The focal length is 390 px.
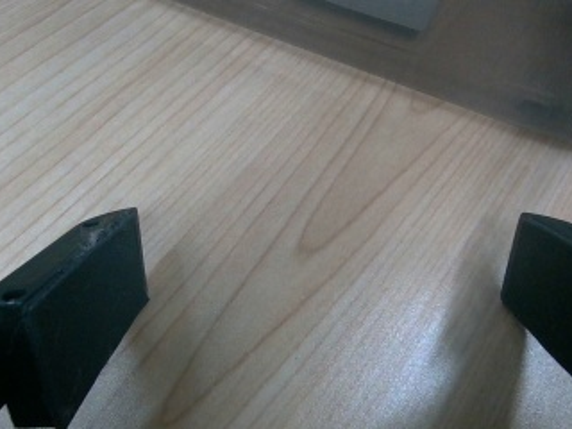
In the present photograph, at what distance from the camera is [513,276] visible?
0.276 ft

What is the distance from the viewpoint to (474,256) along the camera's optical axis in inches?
4.01

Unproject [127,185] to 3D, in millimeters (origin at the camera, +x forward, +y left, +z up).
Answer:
(111, 45, 8)

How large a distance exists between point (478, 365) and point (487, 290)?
0.062 feet

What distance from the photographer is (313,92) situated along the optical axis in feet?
0.412

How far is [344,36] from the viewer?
13.7 cm

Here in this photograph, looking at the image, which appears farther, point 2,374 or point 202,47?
point 202,47

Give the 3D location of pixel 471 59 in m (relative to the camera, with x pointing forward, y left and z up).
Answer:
(0.128, -0.062, 0.052)

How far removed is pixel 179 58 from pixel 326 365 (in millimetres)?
108

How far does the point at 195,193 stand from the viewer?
4.31 inches

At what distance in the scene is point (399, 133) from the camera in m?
0.119

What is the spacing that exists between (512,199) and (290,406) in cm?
8.2

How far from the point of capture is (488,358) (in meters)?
0.091

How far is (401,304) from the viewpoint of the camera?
3.79 inches

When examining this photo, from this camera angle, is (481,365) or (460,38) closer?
(481,365)

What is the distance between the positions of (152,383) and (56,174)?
0.218 ft

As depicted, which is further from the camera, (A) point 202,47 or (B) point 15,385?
(A) point 202,47

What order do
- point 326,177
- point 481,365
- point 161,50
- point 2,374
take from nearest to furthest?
point 2,374 < point 481,365 < point 326,177 < point 161,50

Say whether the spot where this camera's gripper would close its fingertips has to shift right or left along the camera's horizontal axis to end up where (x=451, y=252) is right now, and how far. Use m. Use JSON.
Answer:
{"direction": "right", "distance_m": 0.034}

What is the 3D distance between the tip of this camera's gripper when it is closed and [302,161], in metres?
0.024

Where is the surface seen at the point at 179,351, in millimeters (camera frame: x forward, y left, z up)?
(91, 25, -32)

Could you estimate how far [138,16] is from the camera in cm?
14.1

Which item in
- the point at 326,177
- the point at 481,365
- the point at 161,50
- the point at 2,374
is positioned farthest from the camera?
the point at 161,50

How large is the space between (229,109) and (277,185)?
31mm

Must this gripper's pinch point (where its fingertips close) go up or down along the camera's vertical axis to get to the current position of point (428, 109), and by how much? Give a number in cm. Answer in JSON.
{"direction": "up", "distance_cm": 4.1}

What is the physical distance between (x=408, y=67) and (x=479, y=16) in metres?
0.027

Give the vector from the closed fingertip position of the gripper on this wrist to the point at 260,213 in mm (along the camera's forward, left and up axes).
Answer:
(-7, 17, 8)
